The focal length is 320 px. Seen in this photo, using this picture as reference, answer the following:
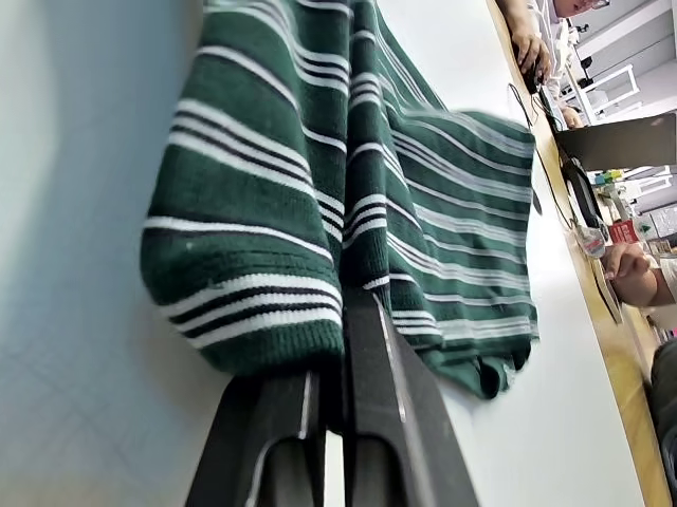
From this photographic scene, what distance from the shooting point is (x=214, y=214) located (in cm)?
6.4

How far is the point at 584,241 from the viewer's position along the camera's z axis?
2.062 feet

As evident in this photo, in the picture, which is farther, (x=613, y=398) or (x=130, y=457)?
(x=613, y=398)

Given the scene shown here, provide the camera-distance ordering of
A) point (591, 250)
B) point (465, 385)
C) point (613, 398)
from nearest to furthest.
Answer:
point (465, 385), point (613, 398), point (591, 250)

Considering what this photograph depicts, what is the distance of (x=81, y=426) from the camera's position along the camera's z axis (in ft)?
0.263

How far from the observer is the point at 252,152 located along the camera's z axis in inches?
2.83

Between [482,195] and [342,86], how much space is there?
17.3cm

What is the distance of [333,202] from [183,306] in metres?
0.055

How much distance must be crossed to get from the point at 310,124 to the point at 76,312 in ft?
0.272

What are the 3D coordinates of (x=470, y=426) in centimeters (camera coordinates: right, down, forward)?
(7.8, 8.8, 18.6)

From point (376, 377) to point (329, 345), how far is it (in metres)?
0.010

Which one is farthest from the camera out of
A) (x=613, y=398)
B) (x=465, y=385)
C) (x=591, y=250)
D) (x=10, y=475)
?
(x=591, y=250)

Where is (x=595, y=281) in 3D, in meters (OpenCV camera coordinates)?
(0.482, 0.015, 0.597)

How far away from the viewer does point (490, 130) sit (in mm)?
237

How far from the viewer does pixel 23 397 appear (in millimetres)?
75

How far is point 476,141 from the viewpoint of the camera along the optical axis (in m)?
0.234

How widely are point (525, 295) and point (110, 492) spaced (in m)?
0.275

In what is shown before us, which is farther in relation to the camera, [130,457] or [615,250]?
[615,250]

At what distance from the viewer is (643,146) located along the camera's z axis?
2.708 feet

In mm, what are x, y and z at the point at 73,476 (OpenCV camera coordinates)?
(-64, 50, 77)

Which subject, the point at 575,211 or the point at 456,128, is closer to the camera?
the point at 456,128

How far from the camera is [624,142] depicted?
2.719 ft

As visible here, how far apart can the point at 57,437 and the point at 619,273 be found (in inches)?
38.01
